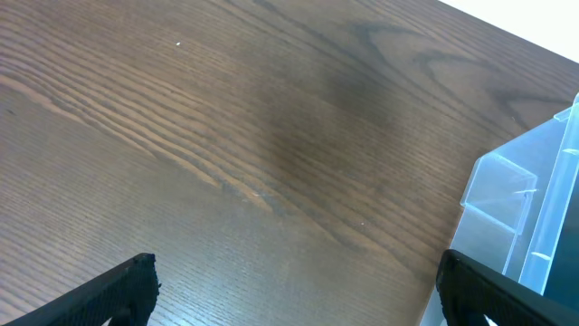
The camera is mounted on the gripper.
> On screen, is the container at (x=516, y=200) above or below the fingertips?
The container at (x=516, y=200) appears above the fingertips in the shot.
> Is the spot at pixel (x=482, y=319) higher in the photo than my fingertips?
No.
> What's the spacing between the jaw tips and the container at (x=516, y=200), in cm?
Looks like 35.0 centimeters.
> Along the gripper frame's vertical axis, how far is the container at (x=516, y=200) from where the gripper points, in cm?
Go 11.2 centimeters down.
